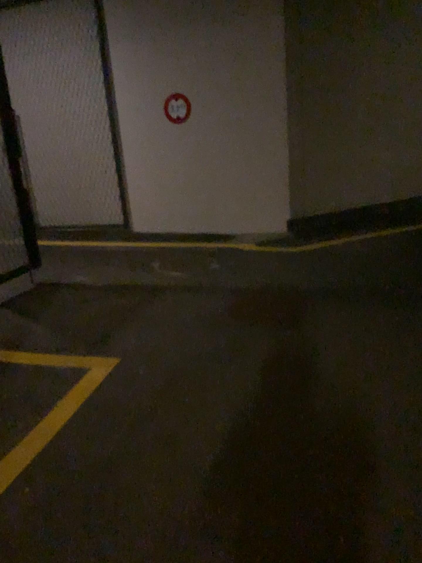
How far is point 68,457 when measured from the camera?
234 cm

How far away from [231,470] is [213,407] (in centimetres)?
54

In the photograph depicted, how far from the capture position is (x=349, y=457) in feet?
7.19

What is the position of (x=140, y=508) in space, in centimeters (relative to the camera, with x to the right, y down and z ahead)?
(-29, 97, 198)

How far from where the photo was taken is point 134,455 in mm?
2318

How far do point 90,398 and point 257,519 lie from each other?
136 centimetres

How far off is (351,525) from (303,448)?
0.49 metres

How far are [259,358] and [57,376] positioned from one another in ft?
4.46

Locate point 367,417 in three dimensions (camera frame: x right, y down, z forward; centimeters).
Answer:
(82, 74, 247)

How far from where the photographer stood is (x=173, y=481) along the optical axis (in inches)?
83.4

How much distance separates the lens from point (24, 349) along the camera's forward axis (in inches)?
140

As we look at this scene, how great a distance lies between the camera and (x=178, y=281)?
497cm

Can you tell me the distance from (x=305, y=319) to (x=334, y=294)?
2.06 ft

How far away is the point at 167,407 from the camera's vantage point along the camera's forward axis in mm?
2707

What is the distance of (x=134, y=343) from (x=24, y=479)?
1446 mm

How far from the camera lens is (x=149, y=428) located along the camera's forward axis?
8.27ft

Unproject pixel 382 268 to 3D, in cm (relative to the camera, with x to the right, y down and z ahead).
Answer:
(178, -7, 489)

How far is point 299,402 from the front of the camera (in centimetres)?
266

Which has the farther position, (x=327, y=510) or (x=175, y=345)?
(x=175, y=345)

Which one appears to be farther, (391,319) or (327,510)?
(391,319)
